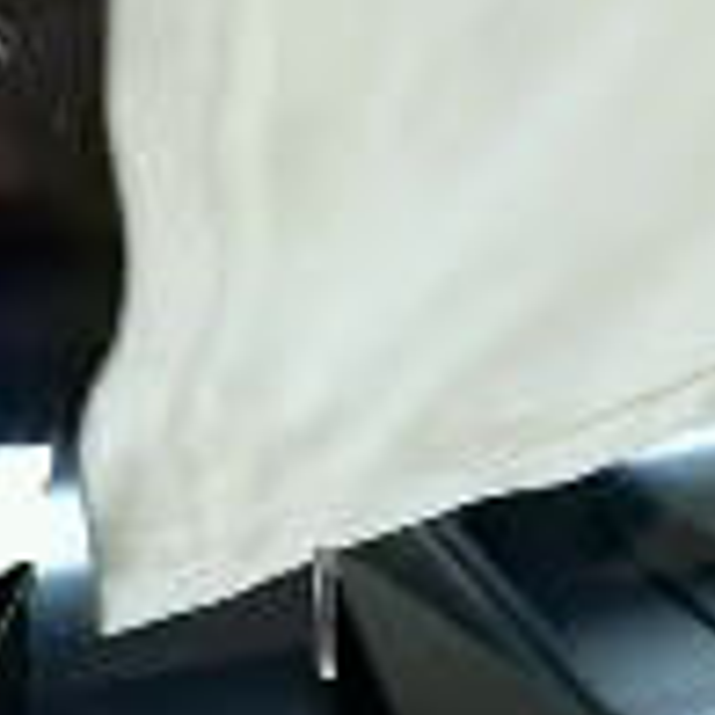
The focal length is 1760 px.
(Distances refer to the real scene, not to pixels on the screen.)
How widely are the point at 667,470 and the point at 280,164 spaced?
117 millimetres

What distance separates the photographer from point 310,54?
0.21 metres

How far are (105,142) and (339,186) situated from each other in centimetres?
3.6

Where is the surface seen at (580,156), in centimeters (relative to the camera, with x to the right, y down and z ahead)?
(3.1, -2.8, 24.9)

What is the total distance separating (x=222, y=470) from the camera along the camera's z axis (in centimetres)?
24.6

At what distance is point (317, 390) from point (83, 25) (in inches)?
2.82

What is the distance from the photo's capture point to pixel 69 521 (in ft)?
0.79

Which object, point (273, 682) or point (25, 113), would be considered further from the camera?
point (273, 682)

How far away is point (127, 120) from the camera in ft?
0.68

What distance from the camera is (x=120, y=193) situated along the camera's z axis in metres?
0.21

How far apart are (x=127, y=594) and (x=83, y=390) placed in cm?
3.8

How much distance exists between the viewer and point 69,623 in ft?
0.83

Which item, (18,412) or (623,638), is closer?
(18,412)

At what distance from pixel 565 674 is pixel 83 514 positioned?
4.90 inches

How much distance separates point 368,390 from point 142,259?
0.05 meters

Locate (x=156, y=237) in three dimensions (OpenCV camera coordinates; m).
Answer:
(-0.025, -0.015, 0.219)

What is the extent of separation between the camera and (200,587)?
25.8 centimetres

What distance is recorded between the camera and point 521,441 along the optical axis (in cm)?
28.0

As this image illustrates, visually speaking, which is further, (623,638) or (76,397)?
(623,638)

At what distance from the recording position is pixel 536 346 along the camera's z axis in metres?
0.27

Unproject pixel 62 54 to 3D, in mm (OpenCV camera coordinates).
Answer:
(-33, -34, 197)
